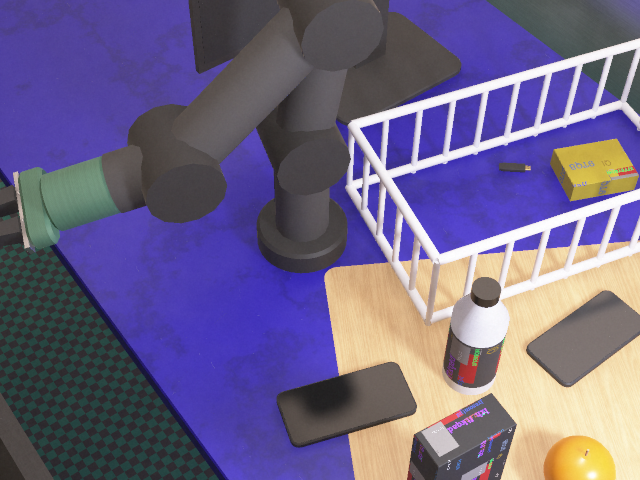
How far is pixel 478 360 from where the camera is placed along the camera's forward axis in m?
1.103

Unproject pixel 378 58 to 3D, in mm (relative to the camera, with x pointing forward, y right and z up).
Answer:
(1513, 85, 265)

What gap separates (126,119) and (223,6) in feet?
0.902

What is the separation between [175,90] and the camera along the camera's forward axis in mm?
1480

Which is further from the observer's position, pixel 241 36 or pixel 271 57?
pixel 241 36

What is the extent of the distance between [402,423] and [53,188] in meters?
0.448

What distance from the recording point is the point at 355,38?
1.019 metres

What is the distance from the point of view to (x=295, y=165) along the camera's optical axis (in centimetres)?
112.6

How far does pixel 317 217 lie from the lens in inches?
48.32

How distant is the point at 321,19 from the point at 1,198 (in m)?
0.391

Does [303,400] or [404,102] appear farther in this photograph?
[404,102]

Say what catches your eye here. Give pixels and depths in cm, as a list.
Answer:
- phone [345,404]: 113.7 cm
- plug [513,167]: 137.7 cm

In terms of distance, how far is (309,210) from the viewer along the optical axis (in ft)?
3.976

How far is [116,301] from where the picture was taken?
1236 millimetres

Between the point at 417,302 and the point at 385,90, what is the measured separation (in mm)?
377

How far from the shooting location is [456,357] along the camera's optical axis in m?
1.115

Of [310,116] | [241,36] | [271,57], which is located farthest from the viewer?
[241,36]

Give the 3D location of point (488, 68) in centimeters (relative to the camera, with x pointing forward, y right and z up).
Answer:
(151.6, 24.6, 25.1)
